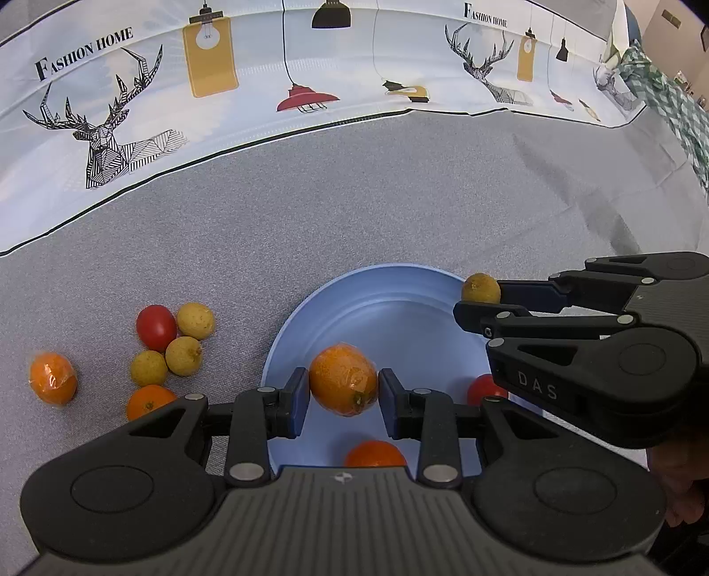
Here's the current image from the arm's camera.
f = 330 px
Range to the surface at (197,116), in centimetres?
Roughly 31.2 cm from the viewpoint.

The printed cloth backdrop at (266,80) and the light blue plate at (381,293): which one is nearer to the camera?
The light blue plate is closest.

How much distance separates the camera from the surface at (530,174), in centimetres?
Roughly 35.7 cm from the viewpoint.

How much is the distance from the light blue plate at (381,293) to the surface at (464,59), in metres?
That's roughly 0.504 m.

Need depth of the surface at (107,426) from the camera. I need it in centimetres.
Depth: 17.3 cm.

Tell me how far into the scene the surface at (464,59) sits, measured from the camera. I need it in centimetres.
It's about 44.8 cm away.

